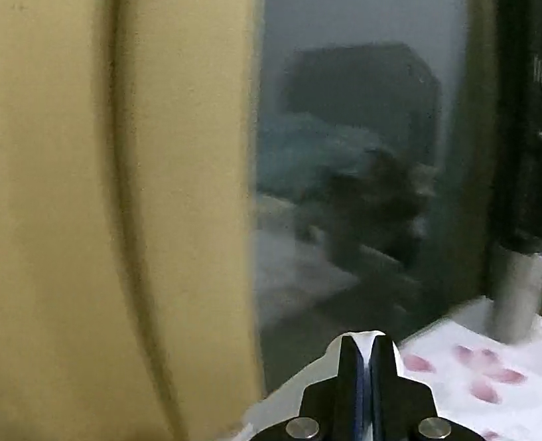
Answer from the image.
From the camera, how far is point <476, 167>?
approx. 97.9 cm
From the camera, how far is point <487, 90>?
approx. 89.4 cm
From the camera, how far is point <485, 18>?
approx. 84.2 cm
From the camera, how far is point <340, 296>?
approx. 78.8 cm
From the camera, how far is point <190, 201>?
approx. 28.7 cm
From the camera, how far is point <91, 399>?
approx. 32.0 cm
